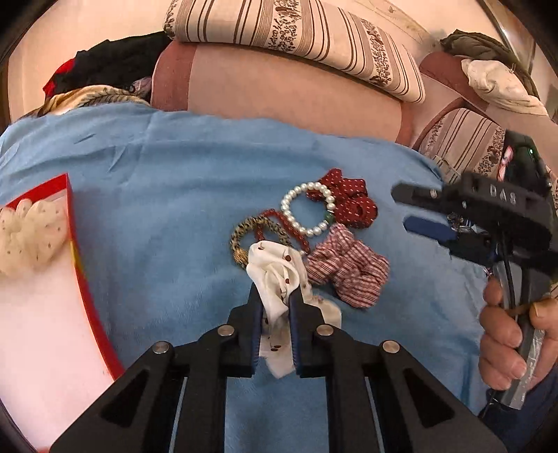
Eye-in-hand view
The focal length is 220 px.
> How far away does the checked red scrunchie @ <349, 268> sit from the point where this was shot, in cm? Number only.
18.6
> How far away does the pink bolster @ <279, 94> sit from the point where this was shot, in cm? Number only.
42.9
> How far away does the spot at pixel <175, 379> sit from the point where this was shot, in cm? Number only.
5.8
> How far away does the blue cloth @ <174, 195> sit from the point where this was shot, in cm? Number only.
21.3
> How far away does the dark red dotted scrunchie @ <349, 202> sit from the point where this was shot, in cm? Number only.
23.4
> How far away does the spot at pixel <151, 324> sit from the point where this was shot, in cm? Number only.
13.0
